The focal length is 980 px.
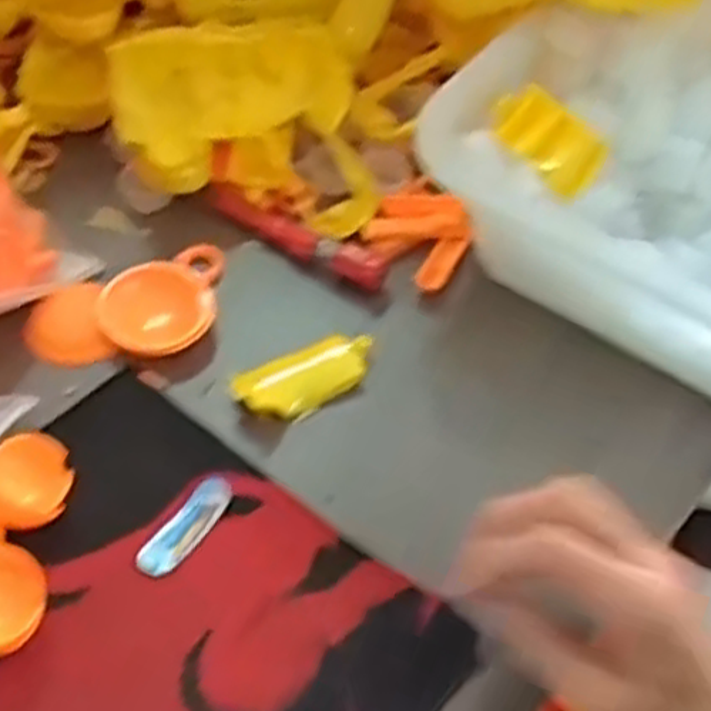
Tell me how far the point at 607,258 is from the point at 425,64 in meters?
0.253

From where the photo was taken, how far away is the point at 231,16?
637mm

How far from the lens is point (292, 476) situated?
463 millimetres

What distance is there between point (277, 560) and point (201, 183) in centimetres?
23.1

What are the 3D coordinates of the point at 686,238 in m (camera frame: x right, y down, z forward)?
(0.171, -0.060, 0.505)

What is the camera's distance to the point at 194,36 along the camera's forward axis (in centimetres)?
56.7

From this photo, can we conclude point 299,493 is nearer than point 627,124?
Yes

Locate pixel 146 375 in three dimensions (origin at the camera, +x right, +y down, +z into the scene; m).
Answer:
(-0.107, 0.010, 0.499)

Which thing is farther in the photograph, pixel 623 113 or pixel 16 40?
pixel 16 40

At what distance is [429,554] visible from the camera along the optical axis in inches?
17.16

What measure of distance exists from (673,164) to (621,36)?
0.072m

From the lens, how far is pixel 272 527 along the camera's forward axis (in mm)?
445

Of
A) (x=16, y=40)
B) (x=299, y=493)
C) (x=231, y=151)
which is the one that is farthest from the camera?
(x=16, y=40)

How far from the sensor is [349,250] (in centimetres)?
53.5

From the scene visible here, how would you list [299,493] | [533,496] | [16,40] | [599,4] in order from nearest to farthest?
[533,496] → [299,493] → [599,4] → [16,40]

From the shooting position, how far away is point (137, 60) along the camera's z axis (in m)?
0.557

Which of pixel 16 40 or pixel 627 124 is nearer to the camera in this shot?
pixel 627 124

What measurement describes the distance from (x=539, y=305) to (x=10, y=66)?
37.3 centimetres

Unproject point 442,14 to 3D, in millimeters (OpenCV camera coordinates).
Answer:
(53, -207, 605)

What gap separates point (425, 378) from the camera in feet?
1.646

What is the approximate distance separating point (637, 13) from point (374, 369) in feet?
0.757

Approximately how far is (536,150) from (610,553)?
0.745ft

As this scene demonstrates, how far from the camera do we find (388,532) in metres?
0.446
